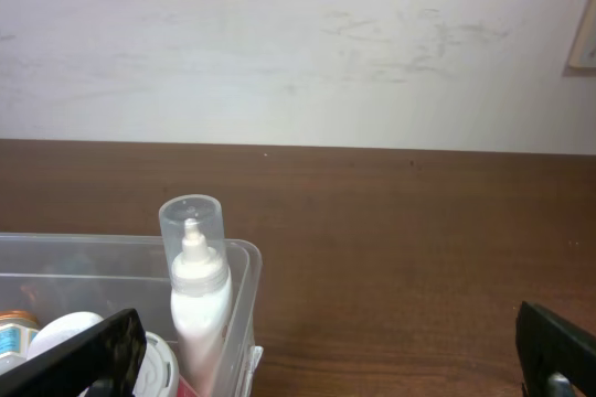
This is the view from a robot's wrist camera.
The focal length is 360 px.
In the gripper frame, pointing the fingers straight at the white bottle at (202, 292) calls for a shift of 2.3 in left and 2.0 in down.
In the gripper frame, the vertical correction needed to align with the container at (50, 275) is 3.3 in down.
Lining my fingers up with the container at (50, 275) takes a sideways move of 7.5 in left.
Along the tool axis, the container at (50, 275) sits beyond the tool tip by 5.2 in.
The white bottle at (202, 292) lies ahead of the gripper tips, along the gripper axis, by 3.0 in.
